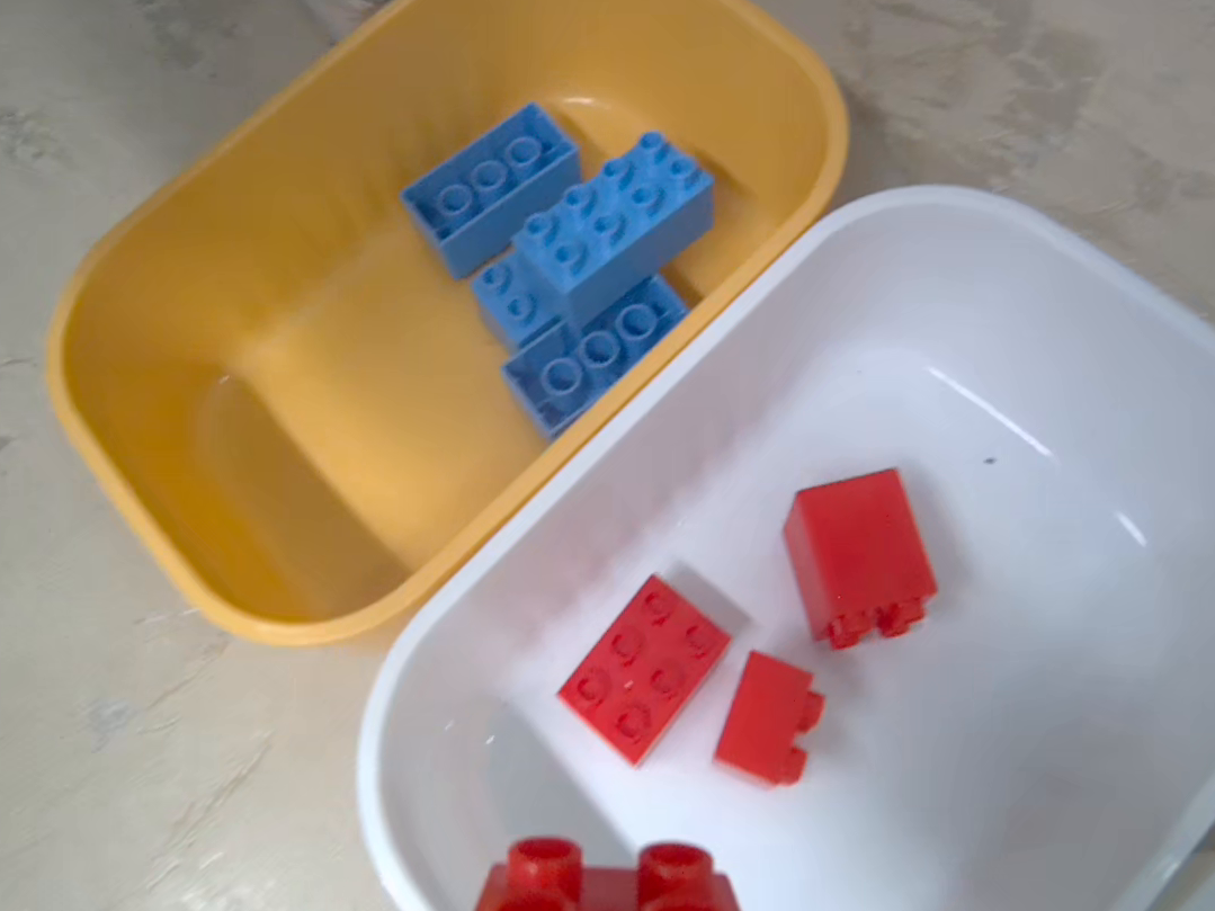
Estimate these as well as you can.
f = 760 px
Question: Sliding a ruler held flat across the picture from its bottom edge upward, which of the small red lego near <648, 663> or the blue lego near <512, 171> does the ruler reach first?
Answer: The small red lego.

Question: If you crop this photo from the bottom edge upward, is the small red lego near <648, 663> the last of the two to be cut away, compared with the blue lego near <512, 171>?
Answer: No.

